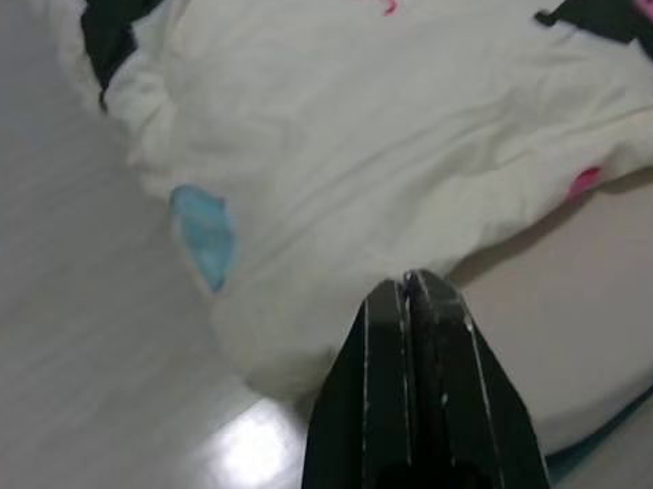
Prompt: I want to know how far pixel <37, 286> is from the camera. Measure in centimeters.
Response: It's roughly 85.7 cm from the lens.

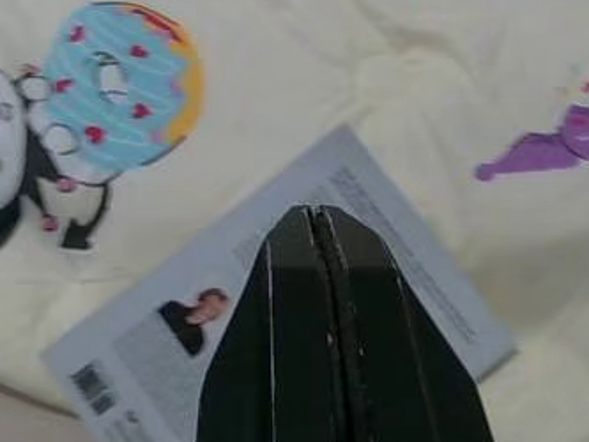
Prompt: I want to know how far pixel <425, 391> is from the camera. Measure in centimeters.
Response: It's roughly 7.6 cm from the lens.

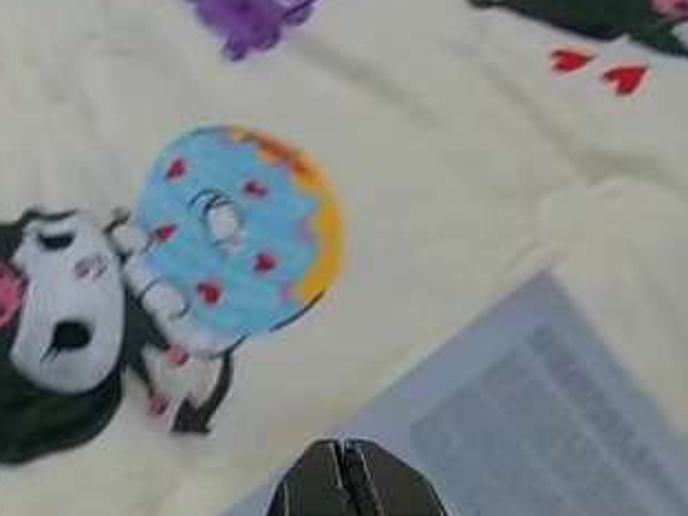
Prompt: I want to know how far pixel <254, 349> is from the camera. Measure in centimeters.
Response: It's roughly 42.9 cm from the lens.

